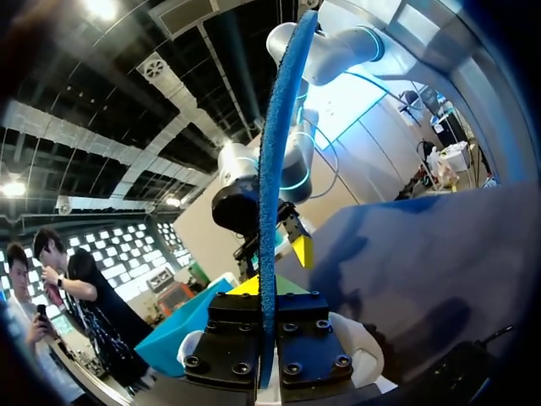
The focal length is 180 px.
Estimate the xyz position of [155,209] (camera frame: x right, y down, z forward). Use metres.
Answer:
(-5.538, 0.098, 7.439)

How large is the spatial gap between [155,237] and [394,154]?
8953 mm

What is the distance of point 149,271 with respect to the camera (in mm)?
6234

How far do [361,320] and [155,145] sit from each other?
6.743 meters

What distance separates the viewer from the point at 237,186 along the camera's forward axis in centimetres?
26.9

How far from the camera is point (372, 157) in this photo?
2.024m

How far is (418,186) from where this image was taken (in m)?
1.837

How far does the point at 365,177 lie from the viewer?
2040mm

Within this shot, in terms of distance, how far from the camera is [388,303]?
0.637ft

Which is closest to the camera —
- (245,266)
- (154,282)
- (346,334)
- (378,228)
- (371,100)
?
(346,334)

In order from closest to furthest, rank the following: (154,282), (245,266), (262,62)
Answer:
(245,266)
(154,282)
(262,62)

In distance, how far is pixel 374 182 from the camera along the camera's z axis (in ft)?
6.670

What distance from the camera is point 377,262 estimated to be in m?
0.308

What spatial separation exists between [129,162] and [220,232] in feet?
16.815

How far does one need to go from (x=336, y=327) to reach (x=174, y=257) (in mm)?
8139

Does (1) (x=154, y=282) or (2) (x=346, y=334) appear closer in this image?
(2) (x=346, y=334)

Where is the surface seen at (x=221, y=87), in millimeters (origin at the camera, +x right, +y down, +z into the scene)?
(-1613, -4026, 4881)

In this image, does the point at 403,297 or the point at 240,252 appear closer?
the point at 403,297

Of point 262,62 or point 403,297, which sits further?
point 262,62

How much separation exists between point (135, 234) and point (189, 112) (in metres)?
5.954

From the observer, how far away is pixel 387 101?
196.0cm

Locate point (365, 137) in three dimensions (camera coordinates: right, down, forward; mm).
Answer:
(1294, -937, 2017)

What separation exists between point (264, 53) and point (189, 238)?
222.56 inches
